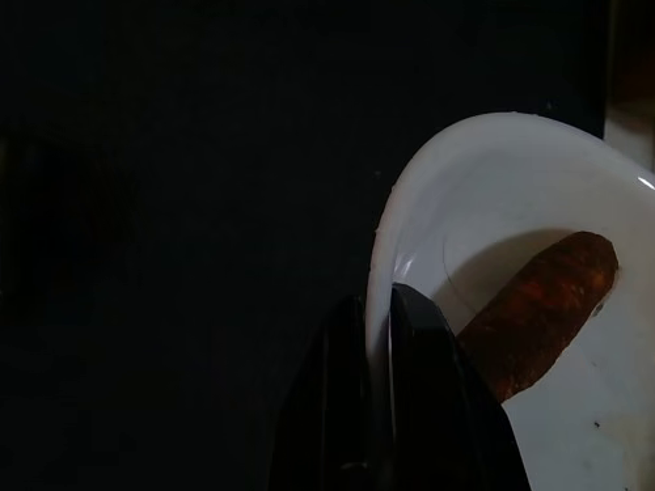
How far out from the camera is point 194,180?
1.868 feet

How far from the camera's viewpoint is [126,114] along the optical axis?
540 millimetres

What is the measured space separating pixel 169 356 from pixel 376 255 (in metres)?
0.529

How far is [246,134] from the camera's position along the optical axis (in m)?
0.579

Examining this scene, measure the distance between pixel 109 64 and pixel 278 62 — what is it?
0.176m

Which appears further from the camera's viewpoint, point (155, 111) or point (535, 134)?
point (155, 111)

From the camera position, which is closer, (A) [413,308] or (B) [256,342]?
(A) [413,308]

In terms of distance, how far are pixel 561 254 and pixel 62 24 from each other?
53.2 centimetres

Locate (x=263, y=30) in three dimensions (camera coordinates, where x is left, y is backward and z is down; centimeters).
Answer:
(7.0, -56.7, -23.7)

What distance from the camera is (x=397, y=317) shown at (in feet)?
0.303

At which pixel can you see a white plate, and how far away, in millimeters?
(591,430), 160 millimeters

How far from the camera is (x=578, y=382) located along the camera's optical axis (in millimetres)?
164

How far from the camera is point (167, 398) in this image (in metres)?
0.588

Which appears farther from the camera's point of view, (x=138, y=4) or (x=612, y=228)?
(x=138, y=4)

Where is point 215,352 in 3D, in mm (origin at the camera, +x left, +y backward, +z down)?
(126, -599, 119)

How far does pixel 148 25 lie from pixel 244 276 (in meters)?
0.286

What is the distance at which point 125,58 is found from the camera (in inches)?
20.91

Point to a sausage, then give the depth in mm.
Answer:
(540,313), 139 mm

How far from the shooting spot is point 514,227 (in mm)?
159
